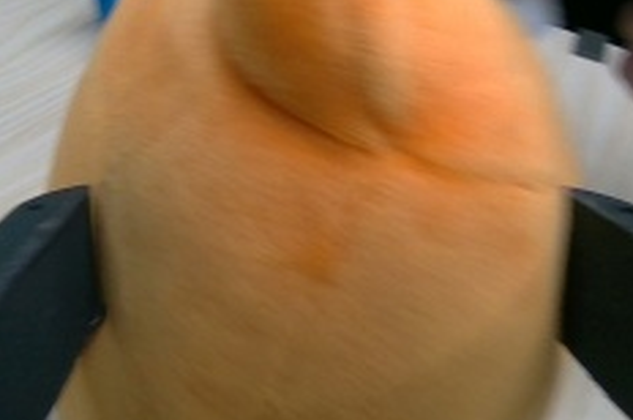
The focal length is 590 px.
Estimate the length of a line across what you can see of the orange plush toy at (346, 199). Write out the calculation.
Real span: about 7.0 cm
Edges: (94, 199), (566, 199)
Span in pixels = 566 - 94 = 472 px
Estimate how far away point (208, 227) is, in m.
0.079
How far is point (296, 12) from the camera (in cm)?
7.6
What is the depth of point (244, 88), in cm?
8.2
